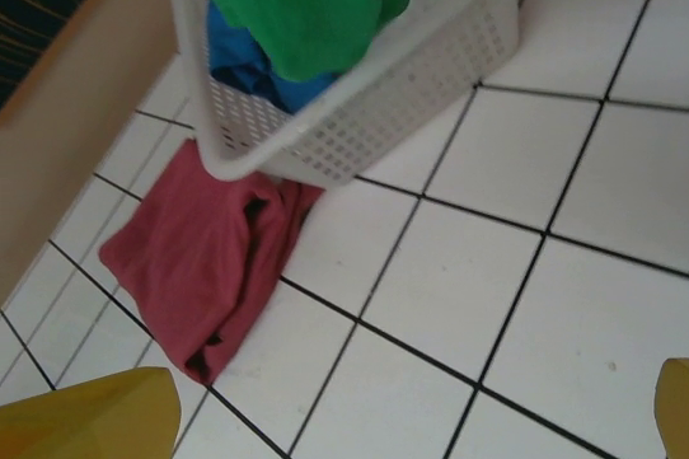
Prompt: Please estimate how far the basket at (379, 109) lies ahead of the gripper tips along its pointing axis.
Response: 26.9cm

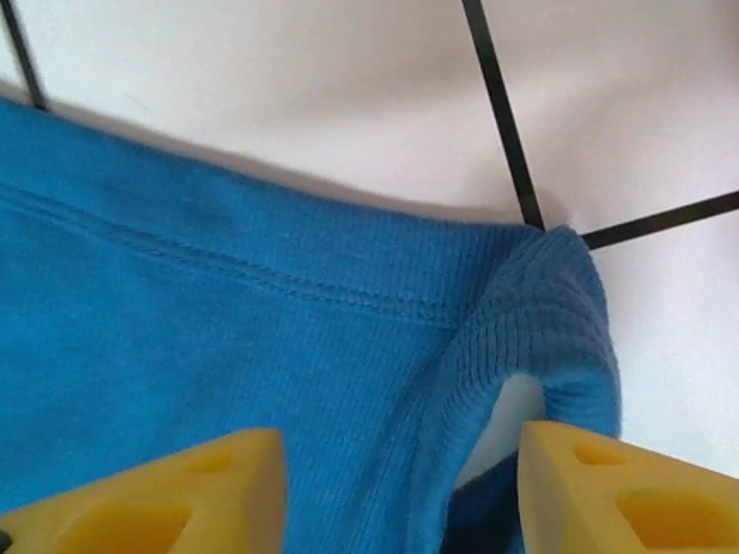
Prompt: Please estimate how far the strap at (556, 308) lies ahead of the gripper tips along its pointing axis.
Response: 4.1cm

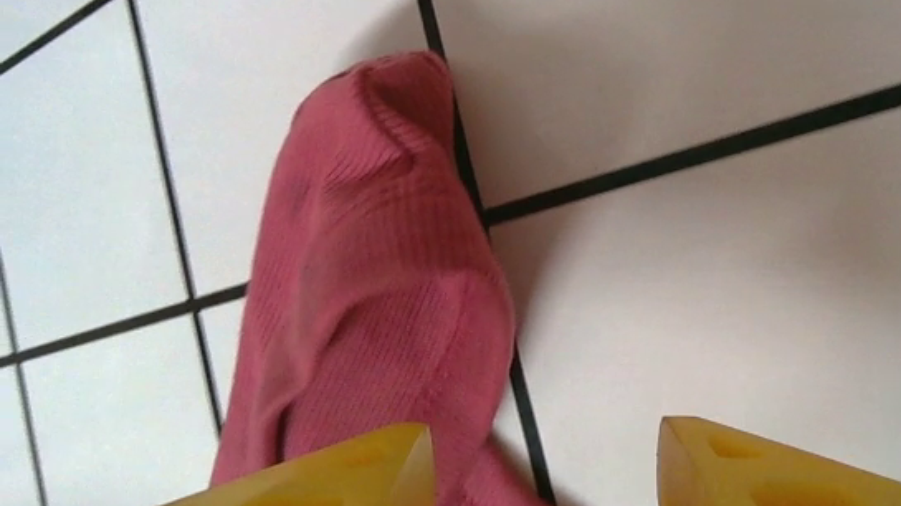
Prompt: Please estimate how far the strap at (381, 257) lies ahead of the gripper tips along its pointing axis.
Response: 2.6cm

